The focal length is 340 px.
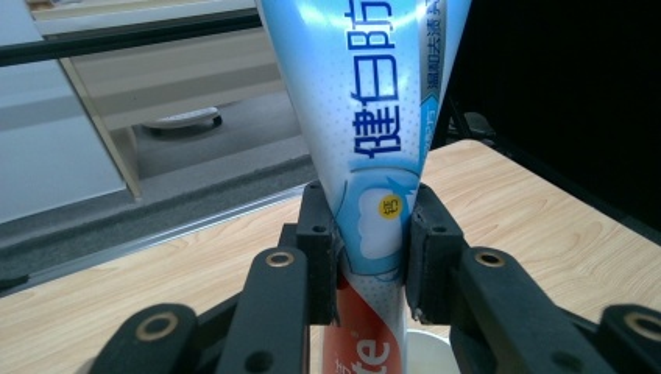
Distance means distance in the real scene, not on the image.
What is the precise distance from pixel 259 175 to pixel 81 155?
2.239 ft

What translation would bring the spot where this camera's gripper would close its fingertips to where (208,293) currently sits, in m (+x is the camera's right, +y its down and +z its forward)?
(-0.145, 0.113, 0.261)

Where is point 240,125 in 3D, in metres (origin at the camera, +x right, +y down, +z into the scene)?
(-0.503, -0.348, 1.928)

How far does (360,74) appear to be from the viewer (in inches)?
3.00

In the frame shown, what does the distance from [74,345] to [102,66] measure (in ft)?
3.719

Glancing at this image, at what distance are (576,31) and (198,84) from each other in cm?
134.3

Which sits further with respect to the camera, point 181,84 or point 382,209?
point 181,84

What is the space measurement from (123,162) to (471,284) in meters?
1.539

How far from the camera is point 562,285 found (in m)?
0.363

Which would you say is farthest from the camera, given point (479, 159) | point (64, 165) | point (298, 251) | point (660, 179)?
point (64, 165)

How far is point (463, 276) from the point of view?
7.0 cm

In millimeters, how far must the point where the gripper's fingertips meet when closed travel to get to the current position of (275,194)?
1371

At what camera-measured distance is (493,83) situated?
1.490 metres

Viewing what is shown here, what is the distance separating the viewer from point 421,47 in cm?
7.6

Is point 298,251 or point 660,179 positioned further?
point 660,179

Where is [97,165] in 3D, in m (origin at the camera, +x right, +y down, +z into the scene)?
(-0.895, -0.079, 1.295)

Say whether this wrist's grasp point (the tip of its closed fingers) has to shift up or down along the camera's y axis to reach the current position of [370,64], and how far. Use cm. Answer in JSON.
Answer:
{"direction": "up", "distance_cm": 3.4}

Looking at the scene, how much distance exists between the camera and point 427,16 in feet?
0.245

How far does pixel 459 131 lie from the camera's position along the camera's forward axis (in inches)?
60.53

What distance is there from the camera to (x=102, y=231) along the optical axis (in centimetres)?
129.0

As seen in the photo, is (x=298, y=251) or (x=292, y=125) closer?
(x=298, y=251)

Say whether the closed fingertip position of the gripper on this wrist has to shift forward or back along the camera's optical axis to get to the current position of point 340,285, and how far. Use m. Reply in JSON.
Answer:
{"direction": "back", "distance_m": 0.021}

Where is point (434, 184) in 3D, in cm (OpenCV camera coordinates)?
(15.9, -0.2, 51.0)

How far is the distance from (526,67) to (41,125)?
1.778 meters

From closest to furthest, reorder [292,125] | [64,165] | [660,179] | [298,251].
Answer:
[298,251] < [660,179] < [64,165] < [292,125]

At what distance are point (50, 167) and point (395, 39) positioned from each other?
5.099 ft

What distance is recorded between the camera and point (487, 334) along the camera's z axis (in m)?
0.059
